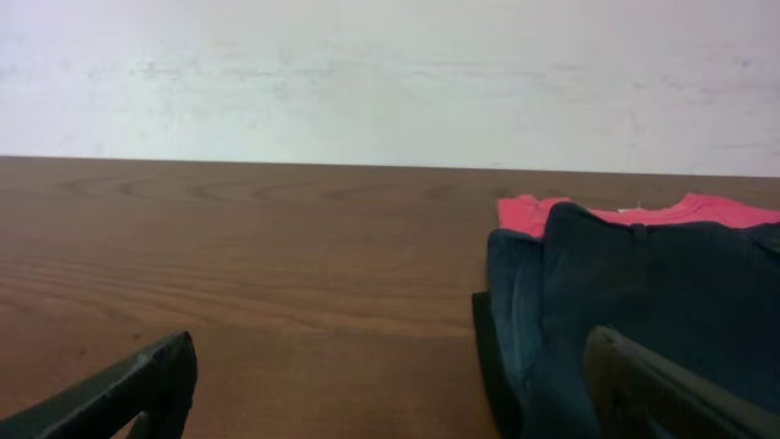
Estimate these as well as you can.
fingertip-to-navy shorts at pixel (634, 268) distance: 0.33 m
